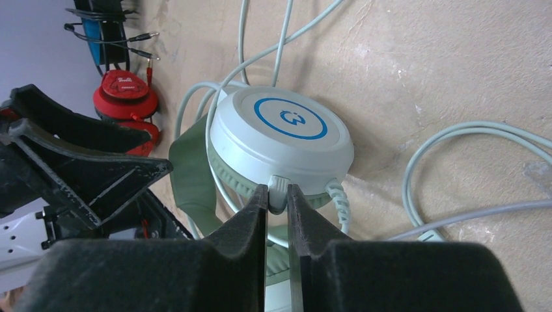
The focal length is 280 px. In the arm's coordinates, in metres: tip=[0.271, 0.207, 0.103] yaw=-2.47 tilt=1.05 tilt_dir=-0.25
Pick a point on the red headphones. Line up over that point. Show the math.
Red headphones: at (125, 97)
Going straight down, the gripper lands at: (314, 181)
Error right in the picture ≈ -0.335 m
Error up in the picture ≈ 0.071 m
Picture right, in the arm's axes = (cos(yaw), sin(yaw)) = (cos(-2.47), sin(-2.47)) = (-0.783, -0.622)
Picture up, in the arm's axes = (-sin(yaw), cos(yaw)) = (0.622, -0.783)
Move = error right × picture right + error up × picture up = -0.335 × (-0.783, -0.622) + 0.071 × (0.622, -0.783) = (0.306, 0.153) m
New position = tip + move = (0.271, 0.207) + (0.306, 0.153) = (0.577, 0.360) m
Distance to move = √(0.306² + 0.153²) = 0.342 m
Lined up already (within 0.02 m)? 0.342 ≥ 0.02, so no
